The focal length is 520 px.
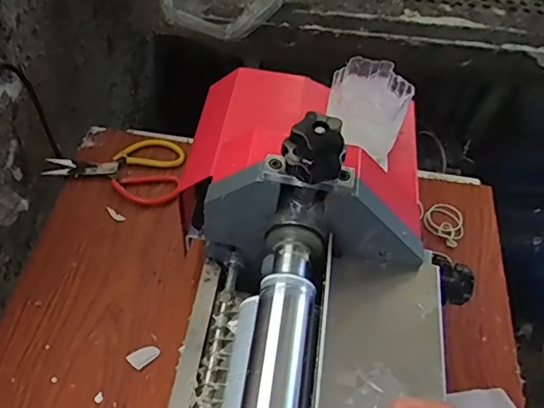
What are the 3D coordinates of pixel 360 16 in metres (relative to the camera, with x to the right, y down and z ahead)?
(0.144, -0.309, 0.871)

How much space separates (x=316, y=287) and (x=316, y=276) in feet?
0.042

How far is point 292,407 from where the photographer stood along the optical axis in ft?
1.178

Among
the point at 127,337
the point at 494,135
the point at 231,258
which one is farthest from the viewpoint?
the point at 494,135

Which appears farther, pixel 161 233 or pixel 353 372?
pixel 161 233

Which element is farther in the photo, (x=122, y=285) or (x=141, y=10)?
(x=141, y=10)

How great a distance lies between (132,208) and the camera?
28.07 inches

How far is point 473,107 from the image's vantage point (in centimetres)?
136.5

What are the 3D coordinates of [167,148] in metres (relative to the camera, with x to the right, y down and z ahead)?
(-0.159, -0.084, 0.778)

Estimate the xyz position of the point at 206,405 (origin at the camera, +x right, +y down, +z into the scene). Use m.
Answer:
(-0.053, 0.162, 0.415)

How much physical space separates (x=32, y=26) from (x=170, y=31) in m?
0.218

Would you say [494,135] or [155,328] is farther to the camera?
[494,135]

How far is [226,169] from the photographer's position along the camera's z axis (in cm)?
45.6

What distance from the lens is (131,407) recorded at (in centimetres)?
55.7

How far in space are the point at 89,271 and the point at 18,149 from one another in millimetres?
288

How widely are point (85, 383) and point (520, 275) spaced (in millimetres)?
1038

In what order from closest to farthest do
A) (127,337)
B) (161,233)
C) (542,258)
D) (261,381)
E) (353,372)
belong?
(261,381) → (353,372) → (127,337) → (161,233) → (542,258)

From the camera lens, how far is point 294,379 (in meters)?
0.371

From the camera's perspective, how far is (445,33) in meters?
0.861

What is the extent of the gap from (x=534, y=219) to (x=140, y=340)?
3.215 ft

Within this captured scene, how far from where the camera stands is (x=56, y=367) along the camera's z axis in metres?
0.569

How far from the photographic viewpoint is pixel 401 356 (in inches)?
16.62

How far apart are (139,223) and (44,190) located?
0.303m
